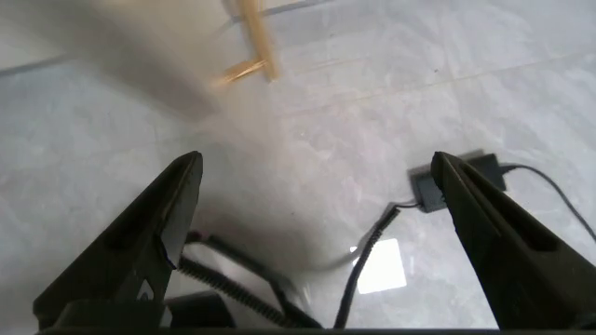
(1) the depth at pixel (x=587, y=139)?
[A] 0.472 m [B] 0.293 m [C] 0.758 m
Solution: C
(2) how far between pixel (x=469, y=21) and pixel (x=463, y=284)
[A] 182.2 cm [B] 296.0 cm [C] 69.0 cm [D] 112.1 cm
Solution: C
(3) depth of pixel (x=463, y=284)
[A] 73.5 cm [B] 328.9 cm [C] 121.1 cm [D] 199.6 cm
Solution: A
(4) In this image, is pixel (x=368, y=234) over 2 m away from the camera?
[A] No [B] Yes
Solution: A
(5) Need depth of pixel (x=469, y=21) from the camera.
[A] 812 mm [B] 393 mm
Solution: A
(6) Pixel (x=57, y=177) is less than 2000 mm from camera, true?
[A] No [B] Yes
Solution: B
